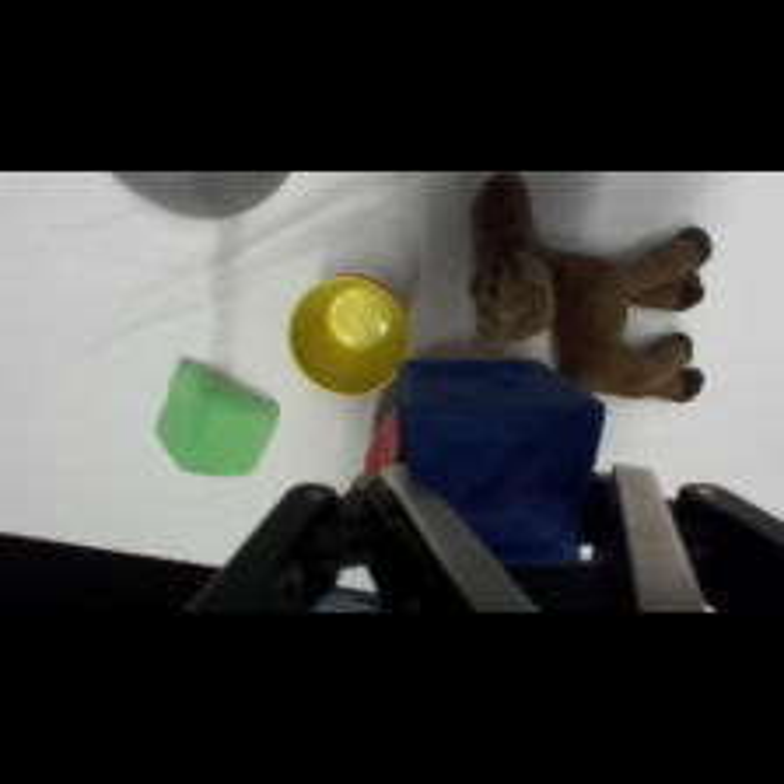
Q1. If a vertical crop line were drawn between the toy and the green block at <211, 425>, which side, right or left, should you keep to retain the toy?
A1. right

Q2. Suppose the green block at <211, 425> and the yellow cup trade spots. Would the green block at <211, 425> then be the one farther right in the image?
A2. yes

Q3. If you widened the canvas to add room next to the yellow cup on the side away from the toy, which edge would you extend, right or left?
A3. left

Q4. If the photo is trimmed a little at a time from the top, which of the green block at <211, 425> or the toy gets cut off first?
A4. the toy

